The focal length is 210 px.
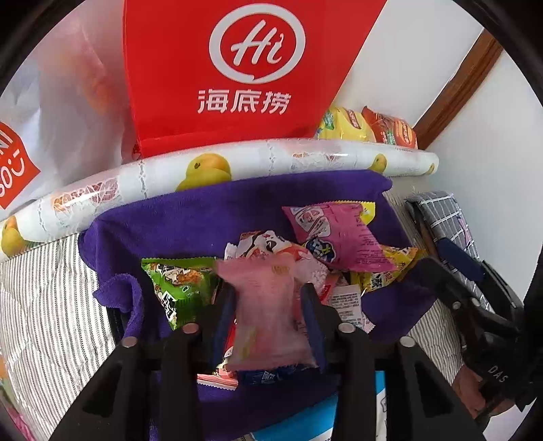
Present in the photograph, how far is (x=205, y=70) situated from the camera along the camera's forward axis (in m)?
0.130

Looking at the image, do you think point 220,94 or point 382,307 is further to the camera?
point 382,307

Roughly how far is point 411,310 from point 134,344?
26.5cm

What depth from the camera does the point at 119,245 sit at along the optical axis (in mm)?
149

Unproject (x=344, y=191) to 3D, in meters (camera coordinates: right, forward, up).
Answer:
(0.100, 0.253, 0.057)

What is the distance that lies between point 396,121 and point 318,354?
0.503 meters

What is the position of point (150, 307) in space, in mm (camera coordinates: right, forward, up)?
(-92, 139, -56)

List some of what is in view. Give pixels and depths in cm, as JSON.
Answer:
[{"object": "pale pink snack packet", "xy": [267, 311], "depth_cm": 10.9}, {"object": "purple cloth", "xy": [237, 207], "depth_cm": 20.3}]

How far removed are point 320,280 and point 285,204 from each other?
10.6 centimetres

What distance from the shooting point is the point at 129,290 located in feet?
0.425

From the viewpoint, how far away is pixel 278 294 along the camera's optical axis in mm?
113

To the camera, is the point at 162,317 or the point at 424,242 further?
the point at 424,242

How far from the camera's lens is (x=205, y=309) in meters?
0.090

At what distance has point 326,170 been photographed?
236mm

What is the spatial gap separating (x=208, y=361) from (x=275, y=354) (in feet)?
0.159

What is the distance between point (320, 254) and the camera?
178mm

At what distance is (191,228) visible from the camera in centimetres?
18.8

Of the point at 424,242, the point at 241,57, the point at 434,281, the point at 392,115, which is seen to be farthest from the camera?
the point at 392,115
